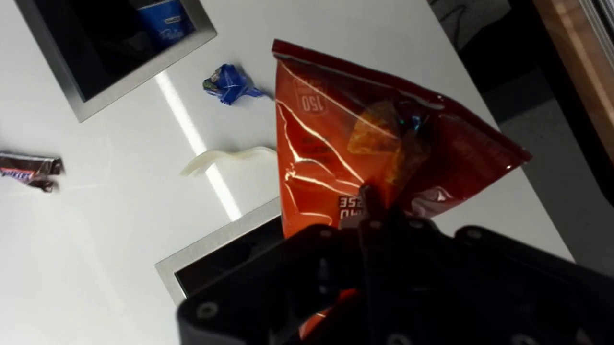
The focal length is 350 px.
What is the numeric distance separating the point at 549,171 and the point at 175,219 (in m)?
0.938

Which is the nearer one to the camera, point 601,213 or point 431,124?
point 431,124

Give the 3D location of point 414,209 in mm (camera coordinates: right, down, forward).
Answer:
(48, 17, 163)

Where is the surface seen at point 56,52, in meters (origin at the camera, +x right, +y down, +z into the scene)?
(-0.289, -0.139, 0.401)

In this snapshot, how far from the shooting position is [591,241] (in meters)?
0.929

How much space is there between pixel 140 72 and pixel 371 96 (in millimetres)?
323

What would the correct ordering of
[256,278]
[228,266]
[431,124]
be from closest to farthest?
[256,278] < [431,124] < [228,266]

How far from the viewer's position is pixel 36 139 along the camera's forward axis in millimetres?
408

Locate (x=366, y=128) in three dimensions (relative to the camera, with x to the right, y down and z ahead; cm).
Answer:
(2.5, -2.0, 15.4)

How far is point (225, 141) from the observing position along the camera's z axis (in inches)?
14.91

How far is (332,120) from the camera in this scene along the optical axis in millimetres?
160

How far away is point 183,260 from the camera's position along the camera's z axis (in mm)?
391

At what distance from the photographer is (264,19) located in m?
0.370

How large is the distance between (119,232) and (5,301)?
0.173 meters

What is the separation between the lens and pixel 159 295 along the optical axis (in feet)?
1.301

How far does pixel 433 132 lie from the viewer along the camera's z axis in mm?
153

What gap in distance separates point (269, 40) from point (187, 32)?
95 mm

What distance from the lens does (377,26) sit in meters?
0.356

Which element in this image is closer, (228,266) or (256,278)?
(256,278)

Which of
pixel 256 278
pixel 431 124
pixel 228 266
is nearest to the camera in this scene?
pixel 256 278

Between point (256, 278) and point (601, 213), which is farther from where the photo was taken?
point (601, 213)

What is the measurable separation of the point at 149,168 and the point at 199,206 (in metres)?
0.071

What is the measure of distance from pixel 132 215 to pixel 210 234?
0.094 metres
